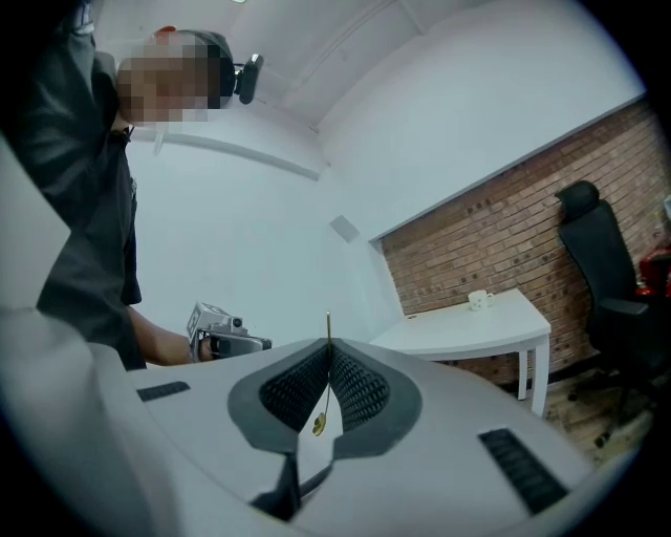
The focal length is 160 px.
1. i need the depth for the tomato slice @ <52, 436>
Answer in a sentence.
I can't see the tomato slice here.
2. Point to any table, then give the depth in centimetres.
<450, 335>, 56.3cm
